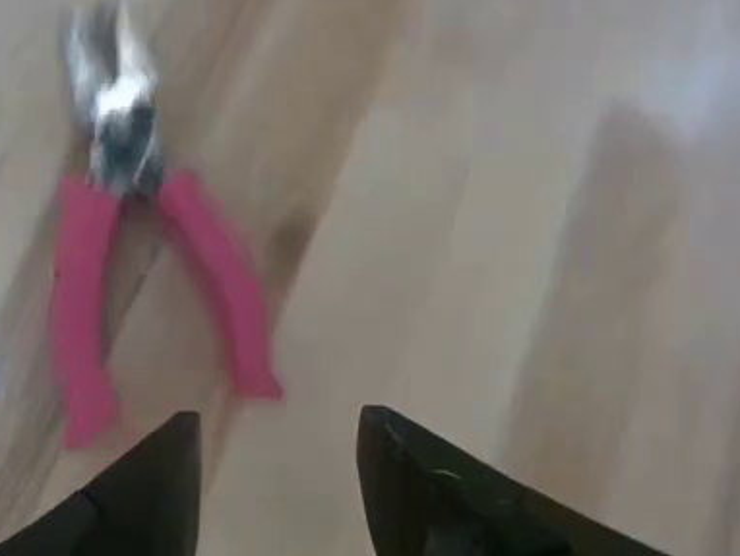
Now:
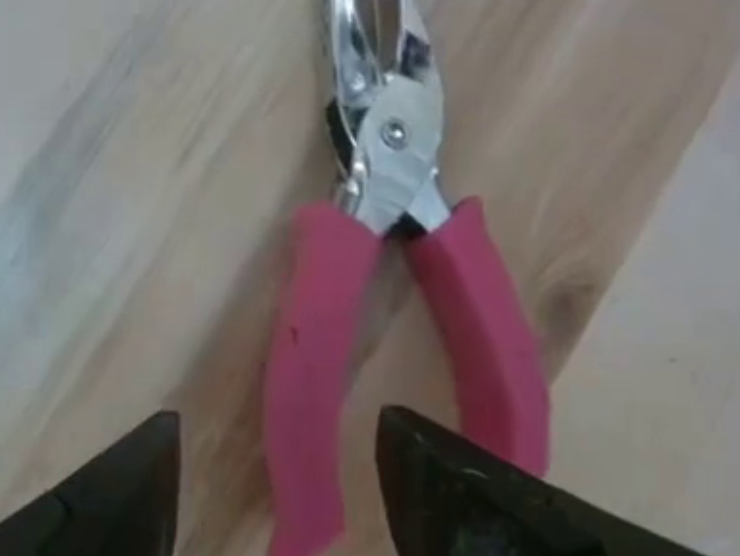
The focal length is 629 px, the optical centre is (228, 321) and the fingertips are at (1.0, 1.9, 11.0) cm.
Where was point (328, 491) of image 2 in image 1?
[108, 385]
